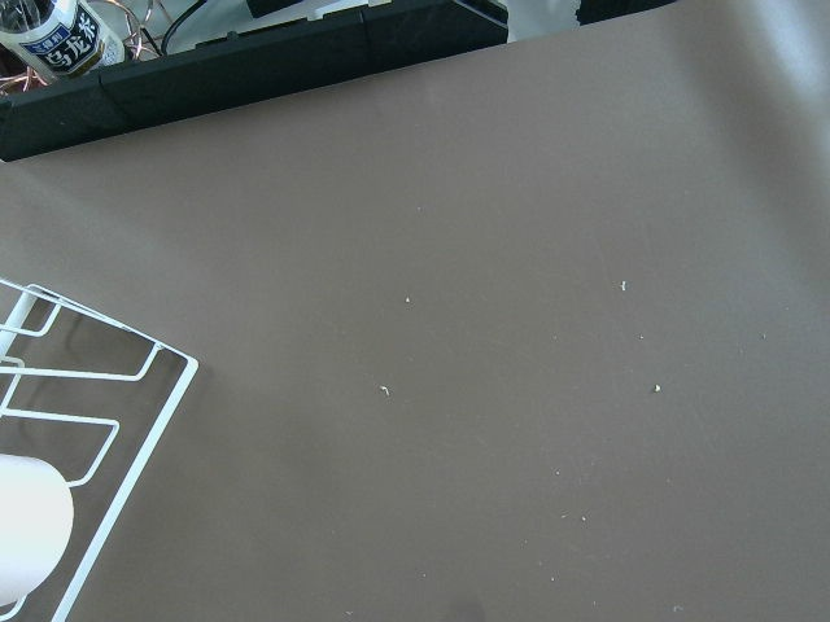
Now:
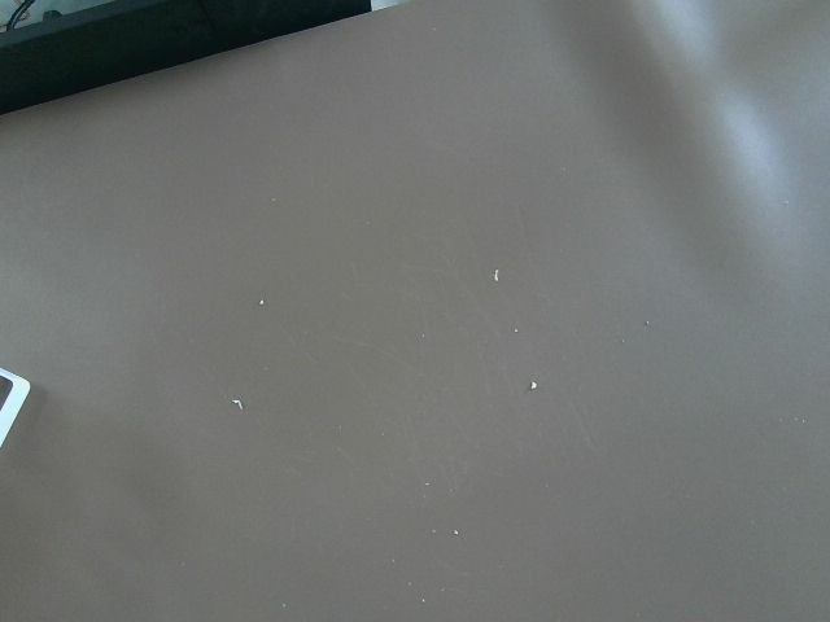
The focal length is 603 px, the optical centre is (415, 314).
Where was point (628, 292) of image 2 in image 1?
[746, 306]
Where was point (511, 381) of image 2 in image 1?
[636, 383]
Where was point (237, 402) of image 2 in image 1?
[385, 389]
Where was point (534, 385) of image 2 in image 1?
[658, 388]
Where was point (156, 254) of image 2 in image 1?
[312, 252]
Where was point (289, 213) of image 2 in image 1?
[433, 221]
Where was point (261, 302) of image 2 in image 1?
[407, 300]
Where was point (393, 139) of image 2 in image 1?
[528, 158]
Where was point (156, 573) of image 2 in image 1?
[308, 540]
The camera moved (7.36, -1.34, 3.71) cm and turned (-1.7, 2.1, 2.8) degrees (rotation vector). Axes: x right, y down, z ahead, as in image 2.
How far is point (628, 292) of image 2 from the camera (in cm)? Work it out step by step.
In image 1: (746, 306)
Lens distortion: small
With the camera's turn undone = (746, 306) rotated by (1.7, -2.1, -2.8) degrees = (717, 273)
Parallax in x = 717 - 628 = 89 px
Pixels from centre = 717 - 415 = 302 px
Depth = (focal length * move right - pixels from centre * move ahead) / parallax = (603 * 7.36 - 302 * 3.71) / 89 = (4438.08 - 1120.42) / 89 = 3317.66 / 89 = 37.3 cm
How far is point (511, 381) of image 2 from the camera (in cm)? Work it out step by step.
In image 1: (636, 383)
Lens distortion: small
With the camera's turn undone = (636, 383) rotated by (1.7, -2.1, -2.8) degrees = (613, 354)
Parallax in x = 613 - 511 = 102 px
Pixels from centre = 613 - 415 = 198 px
Depth = (focal length * move right - pixels from centre * move ahead) / parallax = (603 * 7.36 - 198 * 3.71) / 102 = (4438.08 - 734.58) / 102 = 3703.5 / 102 = 36.3 cm
